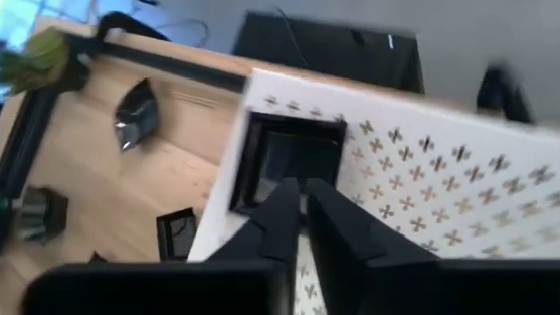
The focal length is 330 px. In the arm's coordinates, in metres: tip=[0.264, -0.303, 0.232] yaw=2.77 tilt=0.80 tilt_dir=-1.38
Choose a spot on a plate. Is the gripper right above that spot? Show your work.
Plate: at (289, 158)
Spot straight below the gripper: (407, 216)
Gap right in the picture ≈ -0.040 m
Gap up in the picture ≈ 0.028 m
Picture right, in the arm's axes = (cos(yaw), sin(yaw)) = (cos(2.77), sin(2.77)) = (-0.932, 0.363)
Picture up, in the arm's axes = (-sin(yaw), cos(yaw)) = (-0.363, -0.932)
Move = gap right · picture right + gap up · picture up = -0.040 · (-0.932, 0.363) + 0.028 · (-0.363, -0.932) = (0.027, -0.041) m
Target = tip + move = (0.264, -0.303) + (0.027, -0.041) = (0.291, -0.344) m
Distance to move = √(0.027² + (-0.041)²) = 0.049 m
Lined up (within 0.02 m)? 0.049 ≥ 0.02, so no
